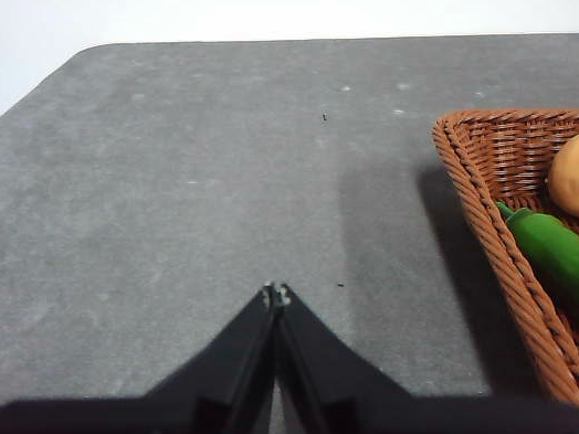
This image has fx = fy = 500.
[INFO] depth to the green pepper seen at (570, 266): 0.261 meters
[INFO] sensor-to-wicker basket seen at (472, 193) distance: 0.275 meters
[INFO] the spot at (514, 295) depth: 0.214 meters
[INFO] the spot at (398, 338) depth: 0.276 meters
